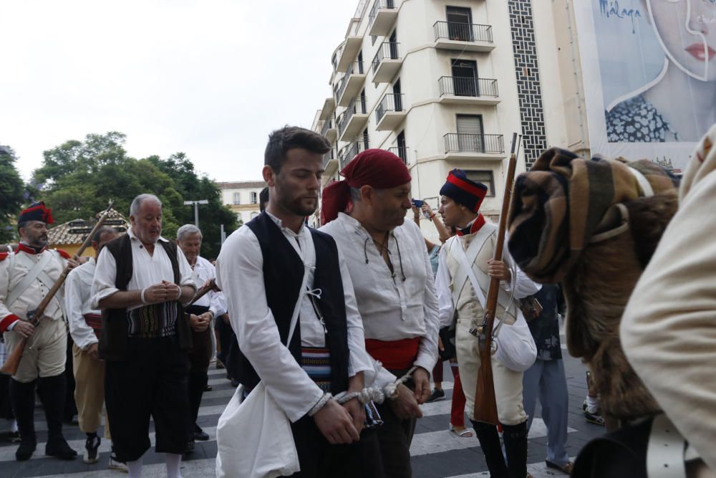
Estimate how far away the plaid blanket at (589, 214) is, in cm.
113.9
